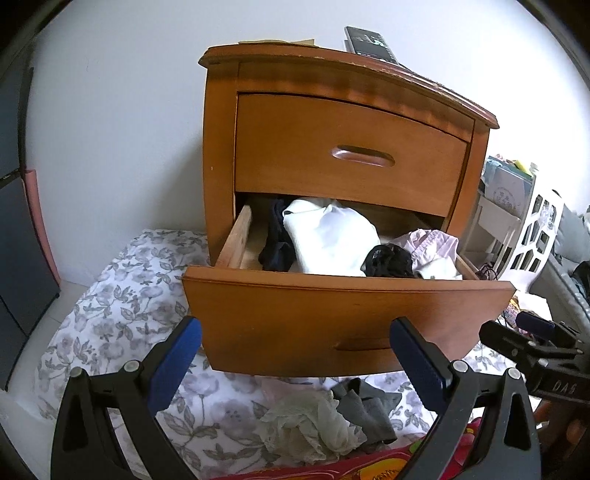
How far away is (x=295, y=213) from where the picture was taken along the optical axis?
0.311m

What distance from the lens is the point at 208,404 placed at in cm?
29.4

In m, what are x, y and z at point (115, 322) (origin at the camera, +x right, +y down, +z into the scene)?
(-0.411, 0.158, 0.385)

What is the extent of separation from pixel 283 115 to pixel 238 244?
189mm

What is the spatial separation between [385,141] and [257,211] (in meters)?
0.252

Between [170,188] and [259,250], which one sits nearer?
[259,250]

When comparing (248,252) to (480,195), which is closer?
(248,252)

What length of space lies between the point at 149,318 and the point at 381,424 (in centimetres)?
50.2

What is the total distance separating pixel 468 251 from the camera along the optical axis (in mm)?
814

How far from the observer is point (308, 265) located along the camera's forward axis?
0.856ft

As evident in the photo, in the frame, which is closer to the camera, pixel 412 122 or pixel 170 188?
pixel 412 122

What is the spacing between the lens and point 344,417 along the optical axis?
0.823 ft

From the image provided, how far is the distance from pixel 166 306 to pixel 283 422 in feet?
1.217

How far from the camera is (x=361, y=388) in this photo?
1.045 feet

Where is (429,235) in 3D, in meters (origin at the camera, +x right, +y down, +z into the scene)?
(0.234, -0.033, 0.339)

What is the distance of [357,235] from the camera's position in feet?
1.013

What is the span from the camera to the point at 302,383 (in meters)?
0.350

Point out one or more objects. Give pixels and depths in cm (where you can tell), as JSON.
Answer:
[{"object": "phone", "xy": [371, 44]}, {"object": "white garment", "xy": [328, 236], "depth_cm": 30.1}]
